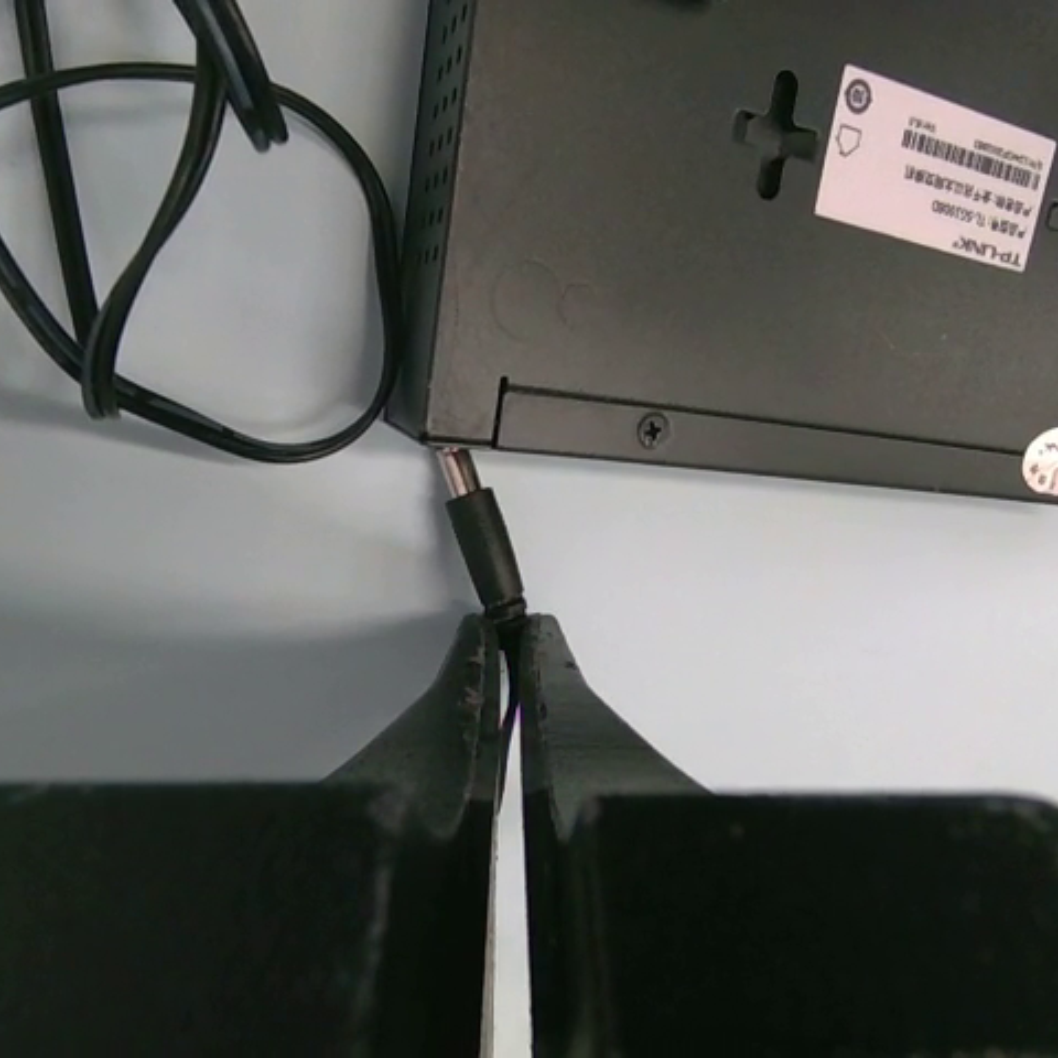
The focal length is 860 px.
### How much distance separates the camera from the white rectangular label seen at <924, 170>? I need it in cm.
13.5 cm.

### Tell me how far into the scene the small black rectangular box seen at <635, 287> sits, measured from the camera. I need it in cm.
12.1 cm.

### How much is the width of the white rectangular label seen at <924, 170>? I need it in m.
0.021 m.

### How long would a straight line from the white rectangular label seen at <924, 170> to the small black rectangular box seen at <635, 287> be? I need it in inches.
2.2 in.

